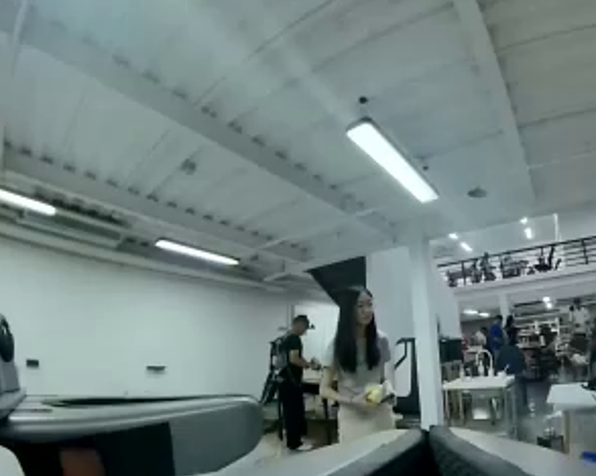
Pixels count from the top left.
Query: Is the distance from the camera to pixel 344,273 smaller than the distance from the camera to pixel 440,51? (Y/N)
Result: N
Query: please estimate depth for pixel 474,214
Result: Depth: 11.3 feet.
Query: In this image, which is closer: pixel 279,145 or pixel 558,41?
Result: Pixel 558,41 is closer.
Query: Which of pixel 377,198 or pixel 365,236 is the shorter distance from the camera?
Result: Pixel 377,198, I think.
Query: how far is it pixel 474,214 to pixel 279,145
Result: The distance is about 8.1 feet.
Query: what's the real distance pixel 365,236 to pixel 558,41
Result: About 11.5 feet.
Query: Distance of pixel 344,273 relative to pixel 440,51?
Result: roughly 13.4 feet
